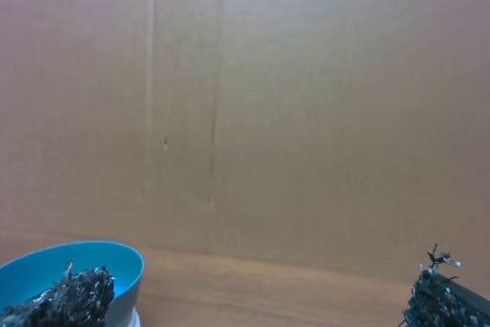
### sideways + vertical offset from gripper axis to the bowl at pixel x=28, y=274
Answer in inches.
12 in to the left; 8 in down.

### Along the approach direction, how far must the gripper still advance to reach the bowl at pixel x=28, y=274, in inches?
9 in.

